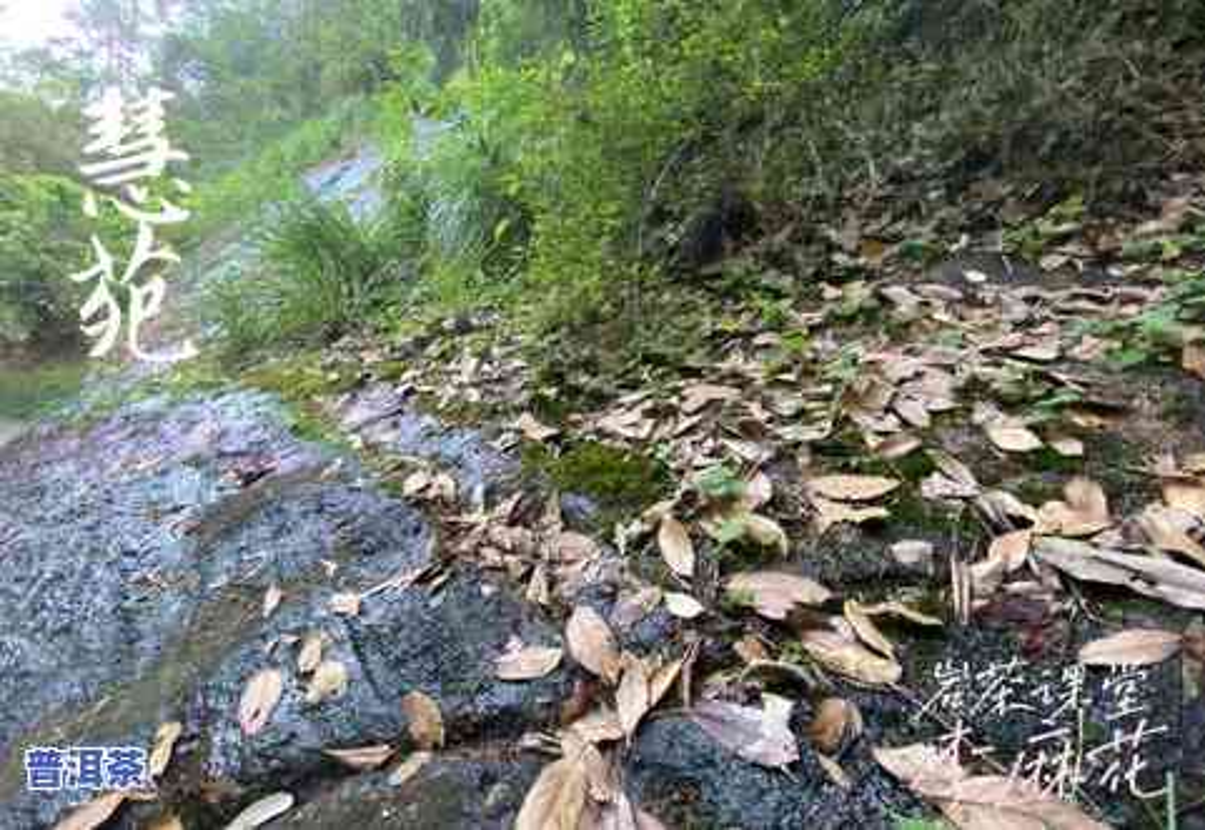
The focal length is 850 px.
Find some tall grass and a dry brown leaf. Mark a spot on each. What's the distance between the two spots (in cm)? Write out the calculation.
Tall grass: pixel (309, 279), depth: about 275.1 cm
Dry brown leaf: pixel (775, 593), depth: about 95.9 cm
Difference in the image plane: about 131.3 cm
Depth difference = 275.1 - 95.9 = 179.2 cm
Distance = sqrt(difference in the image plane^2 + depth difference^2) = sqrt(131.3^2 + 179.2^2) = 222.2 cm
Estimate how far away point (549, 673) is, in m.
0.962
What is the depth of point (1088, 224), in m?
1.674
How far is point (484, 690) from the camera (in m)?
0.969
